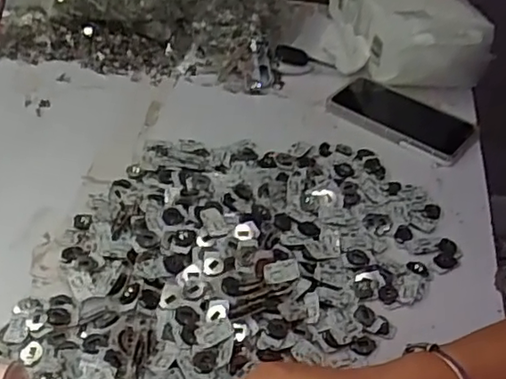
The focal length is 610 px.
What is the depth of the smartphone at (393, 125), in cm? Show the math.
Opposite edges: (336, 91), (467, 149)
Physical span across the line of sight ≈ 16.5 cm
Span in pixels = √((467 − 336)² + (149 − 91)²) = 143 px
Distance = focal length × physical span ÷ span in pixels = 610 × 16.5 ÷ 143 = 70.4 cm
